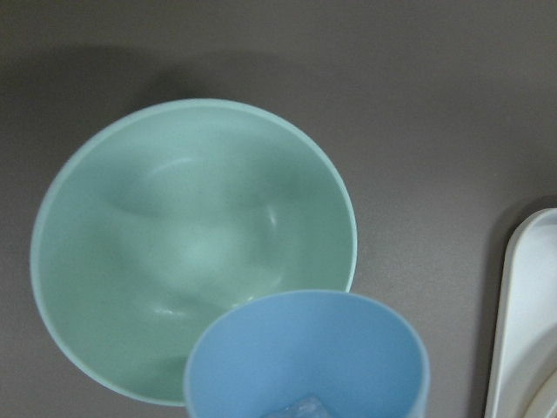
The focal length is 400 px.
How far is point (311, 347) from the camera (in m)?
0.167
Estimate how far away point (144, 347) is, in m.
0.198
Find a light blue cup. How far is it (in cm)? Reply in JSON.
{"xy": [341, 347], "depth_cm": 16.7}
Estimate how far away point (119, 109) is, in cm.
20.0
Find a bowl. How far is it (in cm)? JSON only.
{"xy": [200, 208], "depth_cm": 21.5}
